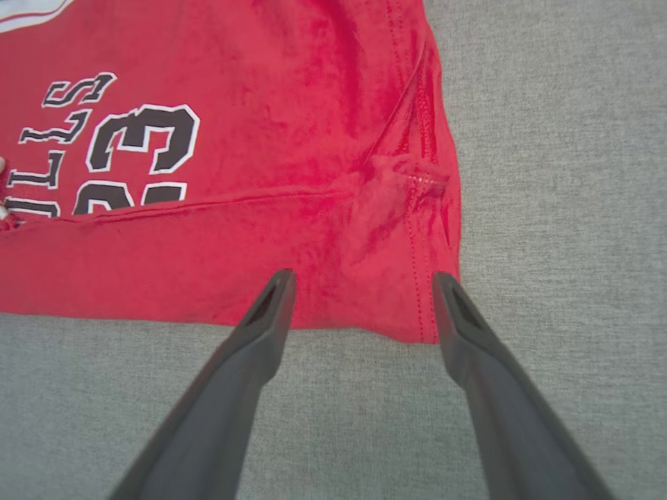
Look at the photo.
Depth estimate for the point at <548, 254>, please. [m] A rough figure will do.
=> 0.14 m.
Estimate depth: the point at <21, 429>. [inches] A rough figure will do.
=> 8 in.
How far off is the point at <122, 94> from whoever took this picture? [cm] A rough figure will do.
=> 22 cm.
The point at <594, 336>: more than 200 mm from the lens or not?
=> No.
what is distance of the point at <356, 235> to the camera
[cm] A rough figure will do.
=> 14 cm.
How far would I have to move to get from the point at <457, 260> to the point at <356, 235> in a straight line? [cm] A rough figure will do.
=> 5 cm.
